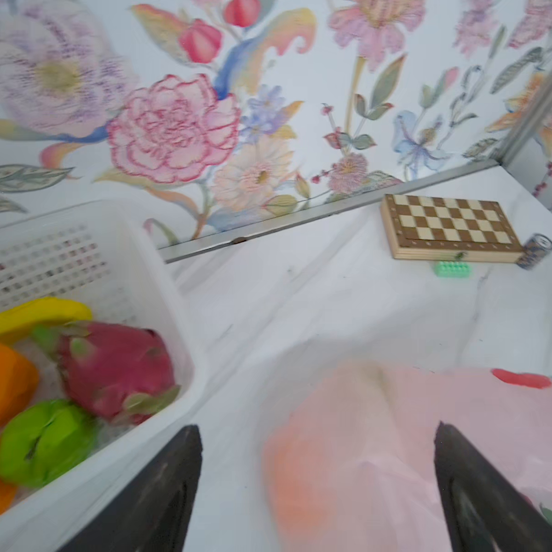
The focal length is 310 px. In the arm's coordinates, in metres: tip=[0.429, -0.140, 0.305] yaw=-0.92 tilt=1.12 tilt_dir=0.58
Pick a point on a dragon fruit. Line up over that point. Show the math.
Dragon fruit: at (112, 359)
Spot straight below the gripper: (280, 495)
Offset right in the picture ≈ -0.165 m
Offset up in the picture ≈ 0.093 m
Picture right, in the arm's axes = (cos(yaw), sin(yaw)) = (cos(-0.92), sin(-0.92)) = (0.606, -0.796)
Picture up, in the arm's axes = (-sin(yaw), cos(yaw)) = (0.796, 0.606)
Move = offset right × picture right + offset up × picture up = -0.165 × (0.606, -0.796) + 0.093 × (0.796, 0.606) = (-0.026, 0.188) m
Goal = tip + move = (0.429, -0.140) + (-0.026, 0.188) = (0.403, 0.048) m
Length of the move = √((-0.026)² + 0.188²) = 0.190 m
Lined up to begin with (within 0.02 m)? 0.190 ≥ 0.02, so no
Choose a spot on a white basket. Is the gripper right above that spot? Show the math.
White basket: at (78, 254)
Spot straight below the gripper: (280, 495)
Offset right in the picture ≈ -0.264 m
Offset up in the picture ≈ 0.223 m
Picture right, in the arm's axes = (cos(yaw), sin(yaw)) = (cos(-0.92), sin(-0.92)) = (0.606, -0.796)
Picture up, in the arm's axes = (-sin(yaw), cos(yaw)) = (0.796, 0.606)
Move = offset right × picture right + offset up × picture up = -0.264 × (0.606, -0.796) + 0.223 × (0.796, 0.606) = (0.018, 0.345) m
Goal = tip + move = (0.429, -0.140) + (0.018, 0.345) = (0.447, 0.205) m
Length of the move = √(0.018² + 0.345²) = 0.345 m
Lined up (within 0.02 m)? 0.345 ≥ 0.02, so no
